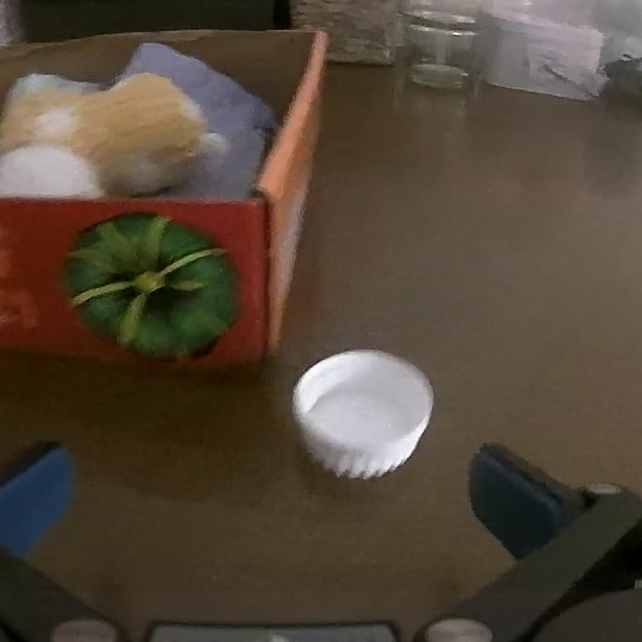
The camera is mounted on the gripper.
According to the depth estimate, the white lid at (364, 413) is 0.193 metres from the camera.
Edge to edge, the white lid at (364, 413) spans 0.042 metres.
